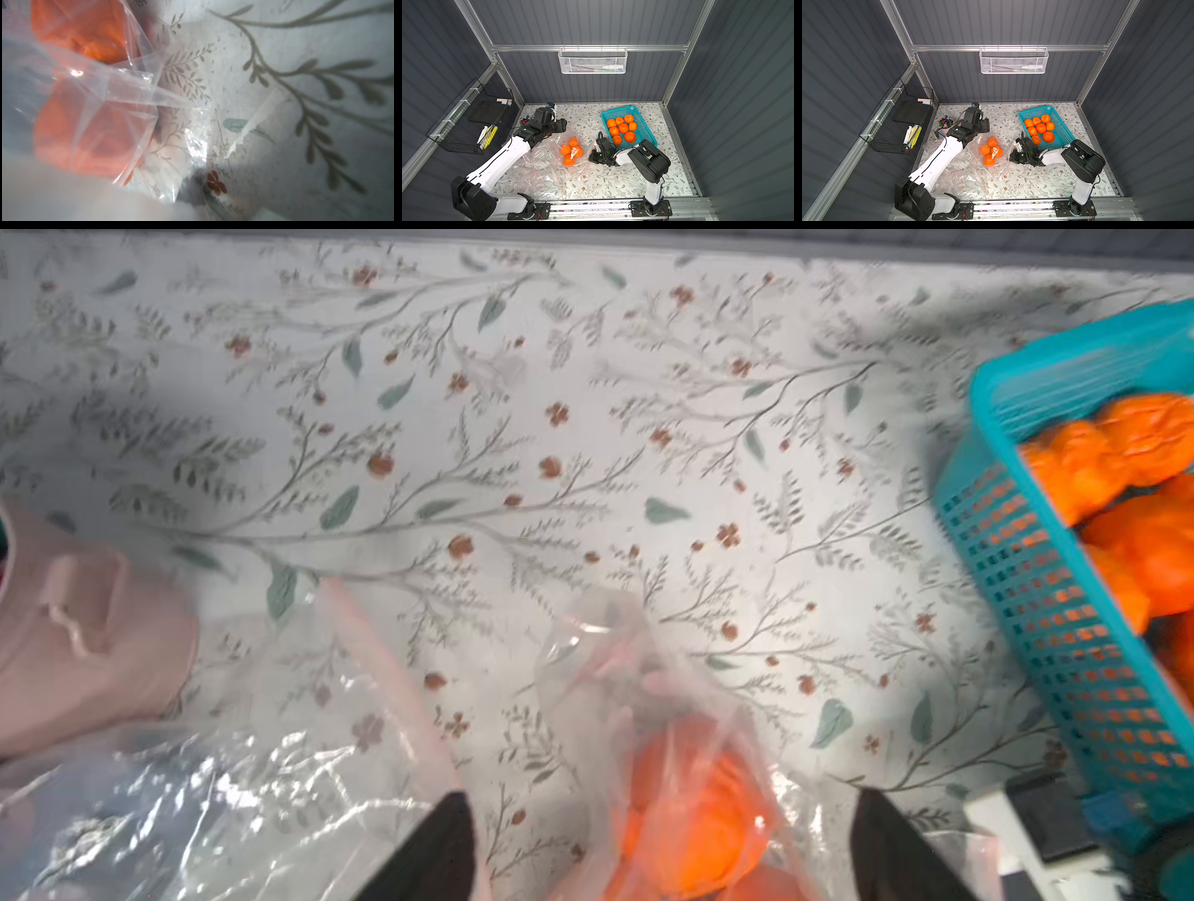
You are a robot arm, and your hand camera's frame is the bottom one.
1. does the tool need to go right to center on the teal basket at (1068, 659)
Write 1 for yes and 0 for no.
1
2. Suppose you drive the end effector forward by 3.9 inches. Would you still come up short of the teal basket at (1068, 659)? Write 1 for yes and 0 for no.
1
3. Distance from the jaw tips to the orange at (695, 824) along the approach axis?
About 102 millimetres.
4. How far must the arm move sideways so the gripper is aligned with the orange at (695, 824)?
16 millimetres to the right.
